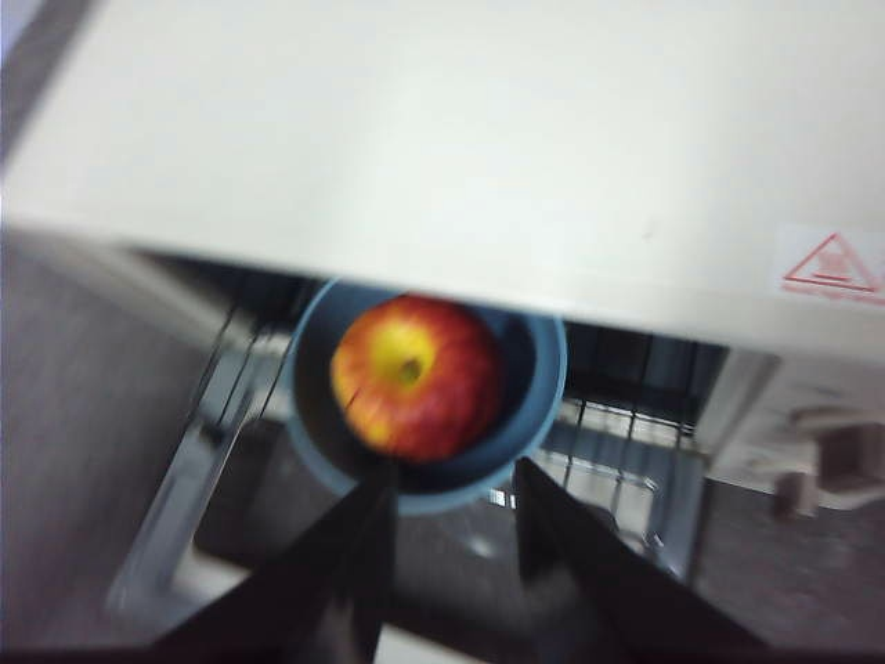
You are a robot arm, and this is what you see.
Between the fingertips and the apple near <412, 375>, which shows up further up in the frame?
the apple near <412, 375>

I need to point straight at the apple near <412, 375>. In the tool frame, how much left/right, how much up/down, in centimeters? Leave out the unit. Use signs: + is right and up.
[-1.7, -3.4]

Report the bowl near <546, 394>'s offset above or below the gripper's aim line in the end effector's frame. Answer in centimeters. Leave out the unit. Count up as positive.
-4.0

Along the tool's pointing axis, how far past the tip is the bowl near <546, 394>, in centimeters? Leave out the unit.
11.4

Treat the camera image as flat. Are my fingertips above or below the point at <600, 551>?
above

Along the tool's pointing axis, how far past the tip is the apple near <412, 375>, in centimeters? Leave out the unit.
11.9

